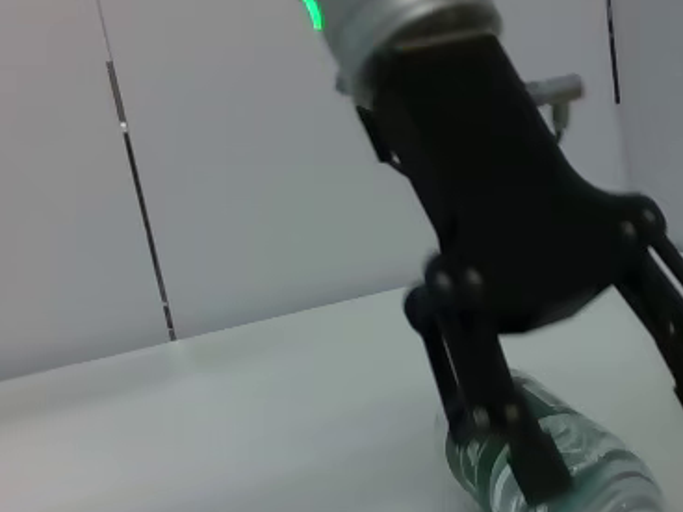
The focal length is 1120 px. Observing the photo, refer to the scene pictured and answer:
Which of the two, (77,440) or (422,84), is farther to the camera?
(77,440)

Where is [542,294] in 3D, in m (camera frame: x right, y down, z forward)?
(0.061, 0.011, 0.338)

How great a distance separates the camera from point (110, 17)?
814 millimetres

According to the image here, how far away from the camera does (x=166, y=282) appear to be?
86.1cm

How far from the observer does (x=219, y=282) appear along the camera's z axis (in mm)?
873

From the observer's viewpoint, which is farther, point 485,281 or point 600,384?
point 600,384

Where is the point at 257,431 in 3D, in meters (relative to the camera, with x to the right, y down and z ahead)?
(-0.049, 0.102, 0.654)

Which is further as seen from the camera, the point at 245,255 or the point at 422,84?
the point at 245,255

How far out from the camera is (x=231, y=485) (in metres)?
0.584

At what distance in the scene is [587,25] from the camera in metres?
0.919

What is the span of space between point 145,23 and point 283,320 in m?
0.239

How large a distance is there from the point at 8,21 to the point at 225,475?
37.5 cm

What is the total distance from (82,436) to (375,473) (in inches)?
8.42

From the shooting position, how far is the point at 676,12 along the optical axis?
0.829m

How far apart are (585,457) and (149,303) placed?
50.4 cm

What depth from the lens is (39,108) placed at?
0.813 metres

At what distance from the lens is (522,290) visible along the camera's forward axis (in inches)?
13.30
